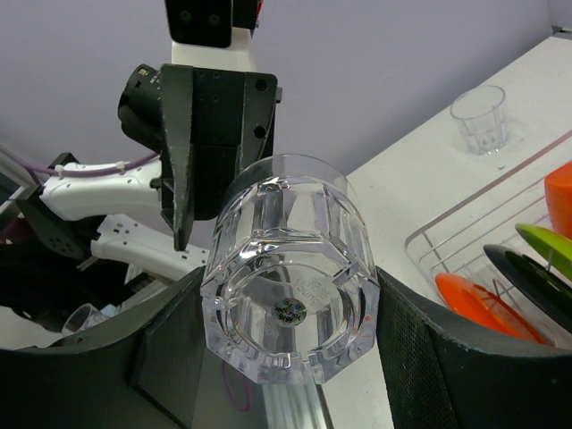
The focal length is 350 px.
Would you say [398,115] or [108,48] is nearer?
[108,48]

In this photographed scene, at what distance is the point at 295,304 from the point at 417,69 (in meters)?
0.750

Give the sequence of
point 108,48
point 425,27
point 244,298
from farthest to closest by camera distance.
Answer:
point 425,27, point 108,48, point 244,298

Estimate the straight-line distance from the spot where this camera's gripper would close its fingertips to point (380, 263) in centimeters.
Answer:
46.9

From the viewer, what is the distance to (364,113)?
2.518ft

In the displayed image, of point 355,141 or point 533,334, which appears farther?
point 355,141

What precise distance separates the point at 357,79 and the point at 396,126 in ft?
0.491

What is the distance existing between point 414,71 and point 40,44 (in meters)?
0.694

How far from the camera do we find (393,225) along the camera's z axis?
627 millimetres

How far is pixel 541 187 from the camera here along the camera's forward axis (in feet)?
1.679

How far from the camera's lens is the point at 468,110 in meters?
0.642

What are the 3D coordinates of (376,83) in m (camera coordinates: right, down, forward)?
(0.175, -0.287, 0.735)

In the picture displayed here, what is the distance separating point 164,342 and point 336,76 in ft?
2.324

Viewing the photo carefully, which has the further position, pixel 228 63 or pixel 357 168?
pixel 357 168

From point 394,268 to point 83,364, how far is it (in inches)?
21.73

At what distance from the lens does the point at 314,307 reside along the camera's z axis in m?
0.123

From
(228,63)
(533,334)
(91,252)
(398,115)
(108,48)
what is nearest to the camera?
(228,63)

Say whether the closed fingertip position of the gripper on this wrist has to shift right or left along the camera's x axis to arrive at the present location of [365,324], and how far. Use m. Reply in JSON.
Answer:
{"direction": "right", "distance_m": 0.027}

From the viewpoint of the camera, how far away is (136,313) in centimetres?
9.4

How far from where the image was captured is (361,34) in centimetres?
67.2

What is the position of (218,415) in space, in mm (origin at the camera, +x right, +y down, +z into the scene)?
(-124, 323, 578)

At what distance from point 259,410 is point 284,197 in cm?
50.2

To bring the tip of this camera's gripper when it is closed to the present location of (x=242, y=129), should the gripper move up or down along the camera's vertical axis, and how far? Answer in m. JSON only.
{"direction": "up", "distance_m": 0.075}

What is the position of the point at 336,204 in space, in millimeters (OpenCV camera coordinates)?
(18, -7, 146)

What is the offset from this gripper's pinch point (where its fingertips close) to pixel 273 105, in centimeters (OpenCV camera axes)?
(-1.1, -9.4, 8.2)

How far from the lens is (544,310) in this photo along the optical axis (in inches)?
11.76

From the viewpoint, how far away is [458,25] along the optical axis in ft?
2.290
